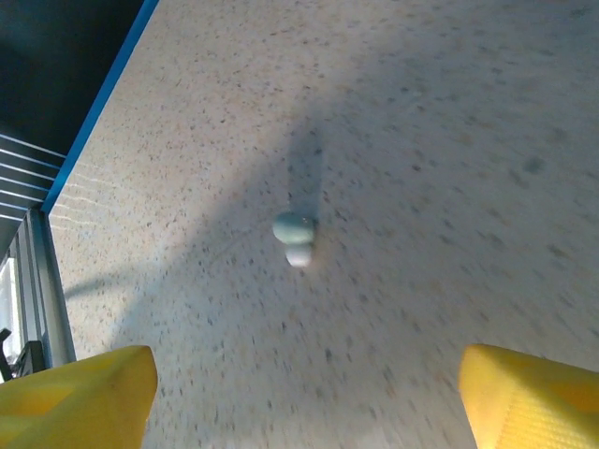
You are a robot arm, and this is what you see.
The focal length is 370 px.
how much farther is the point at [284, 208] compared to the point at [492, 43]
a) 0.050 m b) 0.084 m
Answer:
a) 0.050 m
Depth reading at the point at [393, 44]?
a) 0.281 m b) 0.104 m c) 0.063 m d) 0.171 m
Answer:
d) 0.171 m
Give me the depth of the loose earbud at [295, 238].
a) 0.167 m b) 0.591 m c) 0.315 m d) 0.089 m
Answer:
a) 0.167 m
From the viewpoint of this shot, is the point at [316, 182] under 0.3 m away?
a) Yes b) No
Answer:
a) Yes
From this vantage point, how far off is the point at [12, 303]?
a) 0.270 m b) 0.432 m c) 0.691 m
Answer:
b) 0.432 m
